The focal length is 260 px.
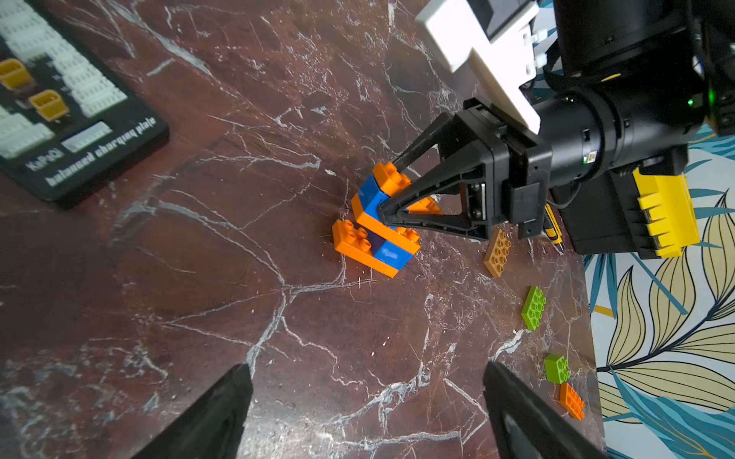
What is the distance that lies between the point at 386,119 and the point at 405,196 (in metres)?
0.15

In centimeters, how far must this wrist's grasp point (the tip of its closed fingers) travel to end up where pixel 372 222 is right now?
12.2

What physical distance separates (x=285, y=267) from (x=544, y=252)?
505mm

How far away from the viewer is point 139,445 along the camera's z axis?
0.452 feet

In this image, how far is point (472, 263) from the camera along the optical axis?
1.140ft

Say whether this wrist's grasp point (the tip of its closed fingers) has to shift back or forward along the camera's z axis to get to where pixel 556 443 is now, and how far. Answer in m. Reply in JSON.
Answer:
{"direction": "back", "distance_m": 0.036}

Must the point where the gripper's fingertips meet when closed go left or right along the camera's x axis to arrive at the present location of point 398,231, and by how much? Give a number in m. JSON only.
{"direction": "right", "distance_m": 0.027}

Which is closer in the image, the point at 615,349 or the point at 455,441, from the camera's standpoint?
the point at 455,441

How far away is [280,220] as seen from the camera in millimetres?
203

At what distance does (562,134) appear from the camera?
0.536ft

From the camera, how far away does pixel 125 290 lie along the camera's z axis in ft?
0.47

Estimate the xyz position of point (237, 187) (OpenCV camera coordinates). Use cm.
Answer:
(-9.4, -2.8, 18.8)

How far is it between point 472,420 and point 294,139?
342 millimetres

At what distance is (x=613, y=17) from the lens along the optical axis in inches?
5.98

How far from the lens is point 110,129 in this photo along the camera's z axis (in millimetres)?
138

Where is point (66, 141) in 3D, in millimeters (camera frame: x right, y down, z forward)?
(-149, -41, 128)

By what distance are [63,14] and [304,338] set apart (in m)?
0.24

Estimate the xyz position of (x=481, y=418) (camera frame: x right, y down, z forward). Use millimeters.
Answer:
(138, 211, 305)

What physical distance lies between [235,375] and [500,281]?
0.39 meters

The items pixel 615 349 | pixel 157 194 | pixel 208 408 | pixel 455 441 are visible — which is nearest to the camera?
pixel 208 408

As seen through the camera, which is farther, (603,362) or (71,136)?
(603,362)

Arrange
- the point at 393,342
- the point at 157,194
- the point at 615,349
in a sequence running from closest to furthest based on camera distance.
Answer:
the point at 157,194 < the point at 393,342 < the point at 615,349

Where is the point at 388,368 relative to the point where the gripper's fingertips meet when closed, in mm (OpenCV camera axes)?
(21, 72, 144)

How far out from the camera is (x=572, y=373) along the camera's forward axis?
48.0 cm

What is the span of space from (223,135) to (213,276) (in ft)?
0.31

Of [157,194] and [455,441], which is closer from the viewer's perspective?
[157,194]

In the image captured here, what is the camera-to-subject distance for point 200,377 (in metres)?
0.16
